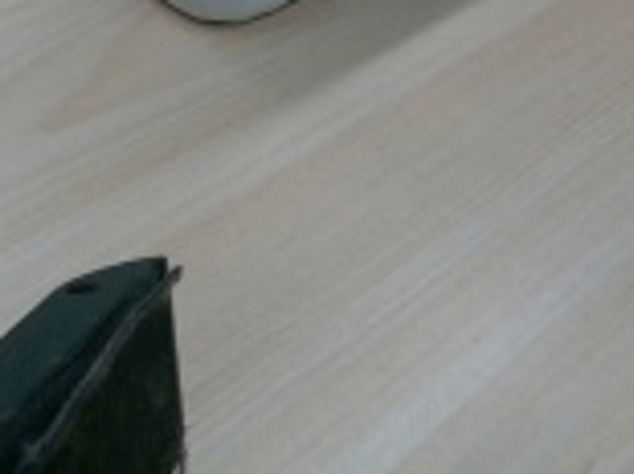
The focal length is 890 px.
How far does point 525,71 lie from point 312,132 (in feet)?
0.224

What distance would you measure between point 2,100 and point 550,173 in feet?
0.494

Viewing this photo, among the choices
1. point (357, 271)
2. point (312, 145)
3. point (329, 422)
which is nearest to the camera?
point (329, 422)

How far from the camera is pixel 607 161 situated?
0.236 meters

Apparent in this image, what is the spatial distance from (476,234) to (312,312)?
47 mm

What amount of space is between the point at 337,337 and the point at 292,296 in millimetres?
16

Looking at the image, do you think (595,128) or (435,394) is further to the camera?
(595,128)

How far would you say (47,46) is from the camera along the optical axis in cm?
27.0

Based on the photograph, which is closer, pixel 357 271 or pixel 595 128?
pixel 357 271

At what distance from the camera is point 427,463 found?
0.182m

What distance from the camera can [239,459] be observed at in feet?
0.604

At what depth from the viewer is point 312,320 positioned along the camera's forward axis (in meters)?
0.205

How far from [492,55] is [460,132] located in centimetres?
3.6

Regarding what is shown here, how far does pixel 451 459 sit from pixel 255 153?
0.100 m

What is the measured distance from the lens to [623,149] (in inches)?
9.39

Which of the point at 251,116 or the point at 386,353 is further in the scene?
the point at 251,116

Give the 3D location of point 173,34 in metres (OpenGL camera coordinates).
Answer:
(-0.041, 0.060, -0.273)

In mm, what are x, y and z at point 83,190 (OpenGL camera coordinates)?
(-57, 12, -234)

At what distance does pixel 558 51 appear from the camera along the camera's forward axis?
267mm

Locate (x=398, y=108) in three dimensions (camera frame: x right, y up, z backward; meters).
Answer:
(0.024, 0.036, -0.251)

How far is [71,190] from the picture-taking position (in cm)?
23.4

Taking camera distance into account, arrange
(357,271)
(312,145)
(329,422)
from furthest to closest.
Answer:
(312,145)
(357,271)
(329,422)

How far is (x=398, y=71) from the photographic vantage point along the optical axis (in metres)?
0.261
